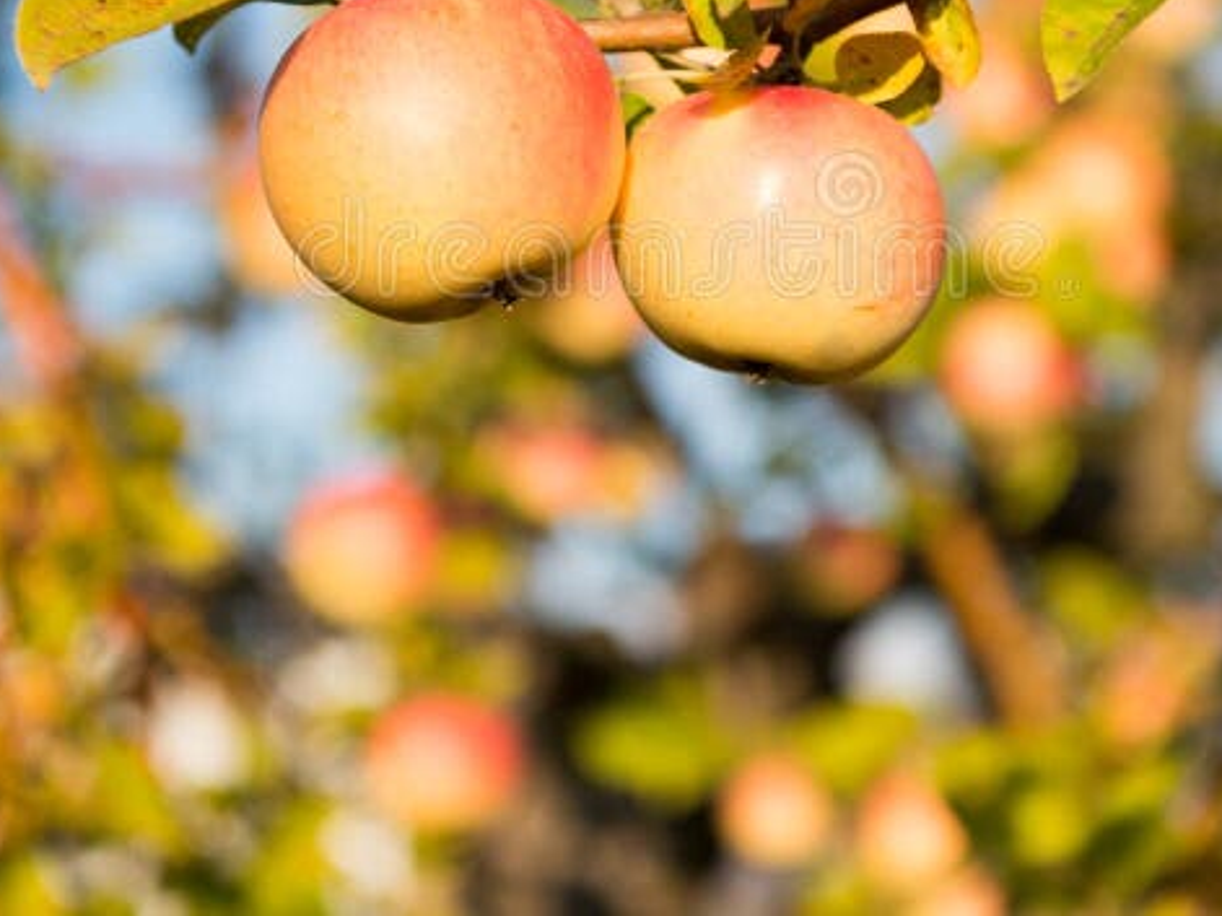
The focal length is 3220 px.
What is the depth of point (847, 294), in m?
0.60
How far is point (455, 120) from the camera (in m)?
0.58
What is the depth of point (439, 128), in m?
0.58
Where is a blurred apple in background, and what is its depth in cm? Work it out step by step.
Position in the image: (364, 548)
Edge pixels: (294, 587), (434, 507)
Span in pixels = √((434 − 294)² + (587 − 507)²) = 161 px
Actual span ≈ 7.8 cm
Distance = focal length × actual span / span in pixels = 3220 × 7.8 / 161 = 156.0 cm
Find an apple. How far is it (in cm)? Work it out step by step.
Position in the image: (439, 146)
Edge pixels: (265, 190), (616, 99)
Span in pixels = √((616 − 265)² + (190 − 99)²) = 363 px
Actual span ≈ 6.5 cm
Distance = focal length × actual span / span in pixels = 3220 × 6.5 / 363 = 57.7 cm
